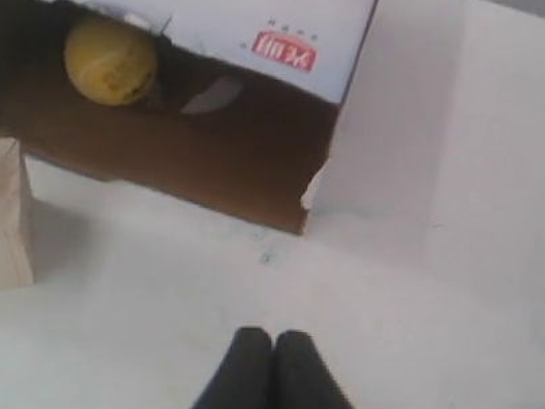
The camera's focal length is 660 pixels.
| distance camera to pixel (80, 165) | 44.2cm |
| camera proximity pixel (99, 122) vs pixel (273, 388) | pixel (273, 388) |
| pixel (96, 240) camera depth | 41.8cm |
| farther from viewpoint pixel (14, 230) vs pixel (122, 199) | pixel (122, 199) |
| pixel (14, 230) to pixel (96, 240) dist | 7.5cm |
| est. distance pixel (122, 199) to pixel (273, 388) | 35.8cm |
| pixel (107, 396) depth (from camera) | 37.0cm |
